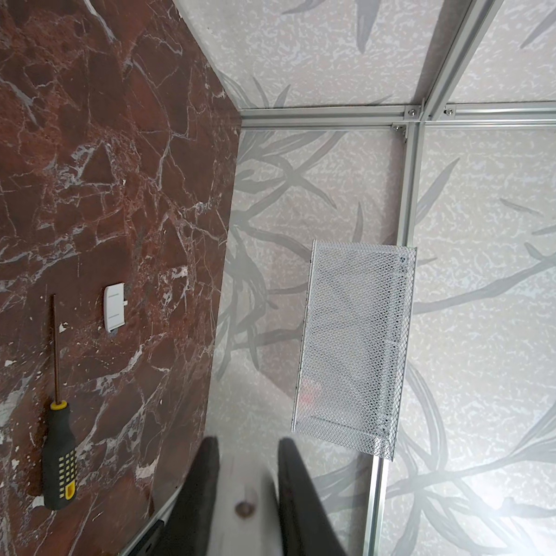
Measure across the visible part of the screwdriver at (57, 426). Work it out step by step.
Actual size ≈ 18.8 cm
Edges: (54, 295), (60, 508)
Size in pixels = √((60 - 54)² + (508 - 295)²) = 213 px
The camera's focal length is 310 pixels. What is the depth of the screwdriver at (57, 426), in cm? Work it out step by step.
Depth = focal length × actual size / size in pixels = 310 × 18.8 / 213 = 27.4 cm
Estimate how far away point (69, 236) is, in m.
0.300
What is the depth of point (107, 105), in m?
0.325
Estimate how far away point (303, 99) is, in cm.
65.6
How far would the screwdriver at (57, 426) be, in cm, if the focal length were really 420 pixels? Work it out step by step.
Depth = focal length × actual size / size in pixels = 420 × 18.8 / 213 = 37.1 cm
